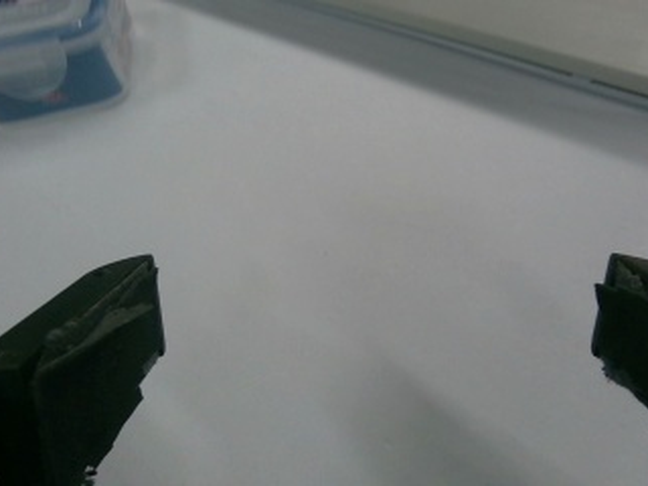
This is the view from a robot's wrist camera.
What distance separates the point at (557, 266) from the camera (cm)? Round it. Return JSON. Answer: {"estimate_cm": 17}
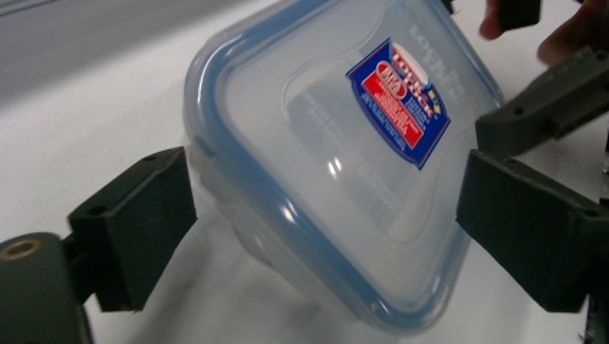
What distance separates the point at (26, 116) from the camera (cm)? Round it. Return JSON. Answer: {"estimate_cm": 12}
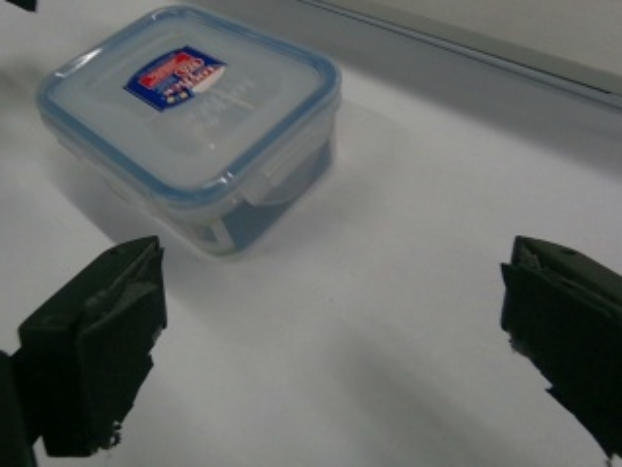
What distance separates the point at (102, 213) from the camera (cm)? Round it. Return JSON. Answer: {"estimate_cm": 21}
